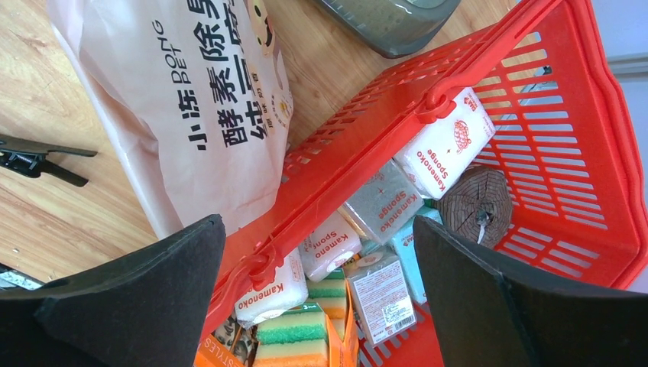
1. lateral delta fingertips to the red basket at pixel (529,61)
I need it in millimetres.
Right 194 millimetres.
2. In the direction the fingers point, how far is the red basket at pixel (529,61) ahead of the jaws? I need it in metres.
0.189 metres.
